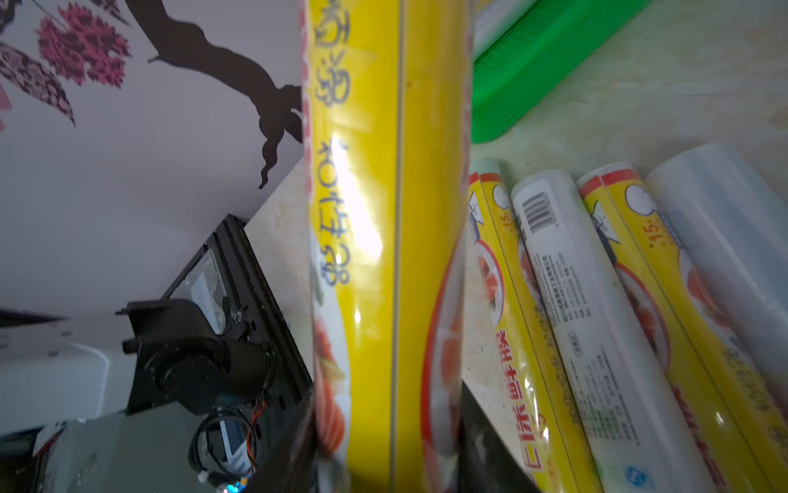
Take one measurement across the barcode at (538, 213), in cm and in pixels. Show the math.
Physical size ~ 2.5 cm
Edges: (531, 196), (545, 227)
Size in the image = sqrt((545 - 531)**2 + (227 - 196)**2) = 34 px
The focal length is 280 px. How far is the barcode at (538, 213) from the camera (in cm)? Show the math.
Depth = focal length * physical size / size in the image = 280 * 2.5 / 34 = 20.6 cm
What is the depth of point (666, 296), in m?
0.166
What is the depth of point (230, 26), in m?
0.411
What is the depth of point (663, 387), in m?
0.153
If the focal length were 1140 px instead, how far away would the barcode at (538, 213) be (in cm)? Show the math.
Depth = focal length * physical size / size in the image = 1140 * 2.5 / 34 = 83.8 cm
